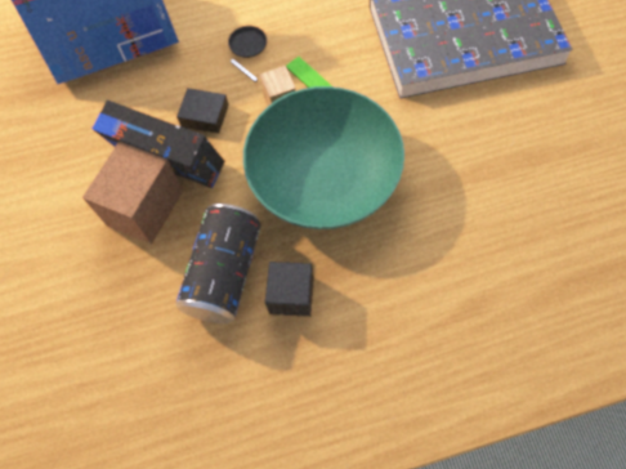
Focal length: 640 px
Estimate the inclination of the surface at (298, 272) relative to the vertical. Approx. 90 deg
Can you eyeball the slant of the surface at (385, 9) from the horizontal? Approx. 0 deg
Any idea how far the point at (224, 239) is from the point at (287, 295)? Approx. 9.3 cm
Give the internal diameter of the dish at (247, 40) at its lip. Approx. 5.1 cm
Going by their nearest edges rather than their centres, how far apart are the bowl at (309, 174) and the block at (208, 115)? Approx. 6.1 cm
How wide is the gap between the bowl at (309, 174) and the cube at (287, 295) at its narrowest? Approx. 4.1 cm
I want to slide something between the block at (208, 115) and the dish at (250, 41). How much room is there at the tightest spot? Approx. 7.5 cm
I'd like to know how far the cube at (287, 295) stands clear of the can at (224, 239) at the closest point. Approx. 2.4 cm
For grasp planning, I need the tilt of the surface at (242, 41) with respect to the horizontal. Approx. 1 deg
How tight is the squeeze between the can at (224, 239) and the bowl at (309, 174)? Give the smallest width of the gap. Approx. 1.4 cm
